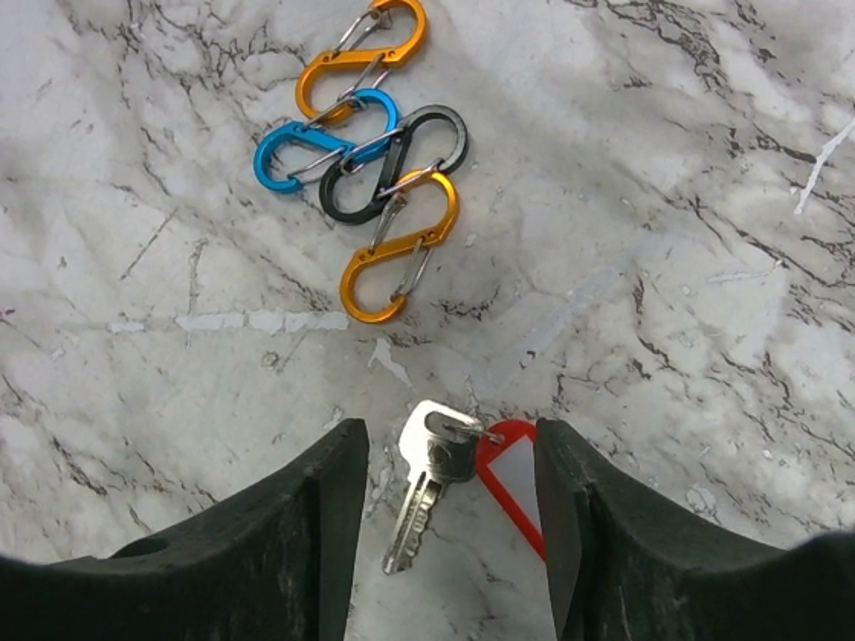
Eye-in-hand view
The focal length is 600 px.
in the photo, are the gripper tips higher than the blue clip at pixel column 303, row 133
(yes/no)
No
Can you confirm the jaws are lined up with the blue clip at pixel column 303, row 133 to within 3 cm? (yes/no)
No
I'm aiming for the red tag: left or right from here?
right
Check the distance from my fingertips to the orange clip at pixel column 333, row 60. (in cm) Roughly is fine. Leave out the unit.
13
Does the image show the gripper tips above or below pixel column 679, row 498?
Above
